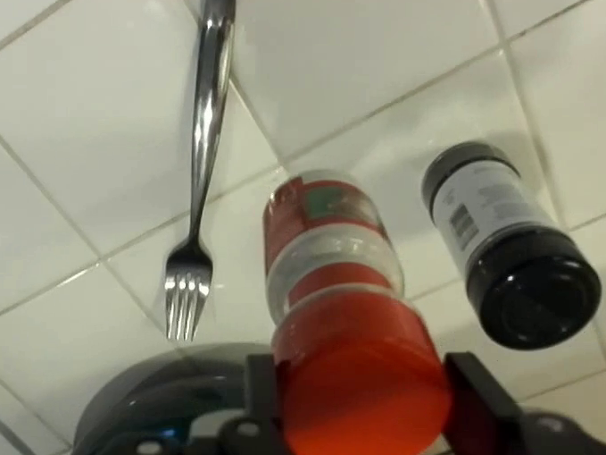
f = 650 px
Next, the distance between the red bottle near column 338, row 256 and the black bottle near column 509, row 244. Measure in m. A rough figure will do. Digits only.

0.09

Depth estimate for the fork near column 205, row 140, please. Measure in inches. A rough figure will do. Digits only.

12

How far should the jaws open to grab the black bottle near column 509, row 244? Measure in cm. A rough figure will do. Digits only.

4

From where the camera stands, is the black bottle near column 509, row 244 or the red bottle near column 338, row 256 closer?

red bottle

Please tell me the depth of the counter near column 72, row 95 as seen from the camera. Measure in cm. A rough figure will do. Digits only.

30

